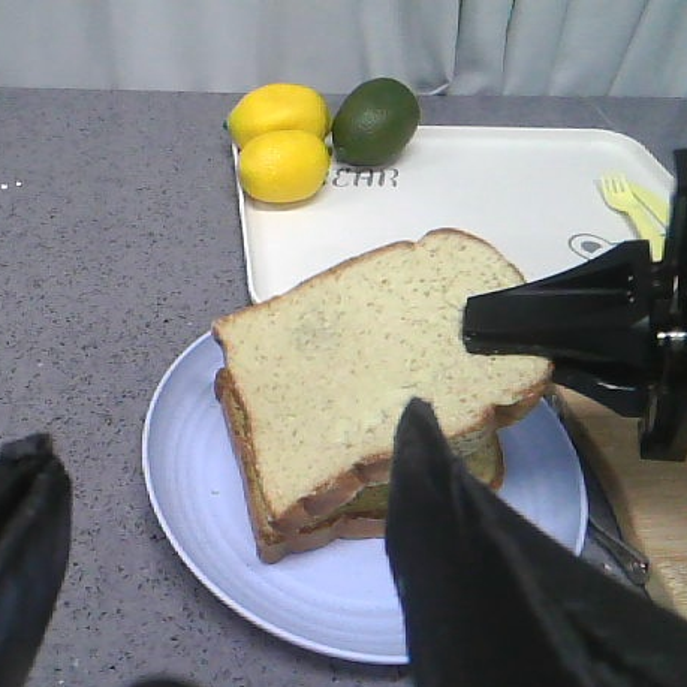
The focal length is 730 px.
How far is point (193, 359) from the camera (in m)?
0.422
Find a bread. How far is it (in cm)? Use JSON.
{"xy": [328, 358], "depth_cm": 34.9}
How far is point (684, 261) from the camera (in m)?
0.269
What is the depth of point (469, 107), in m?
0.753
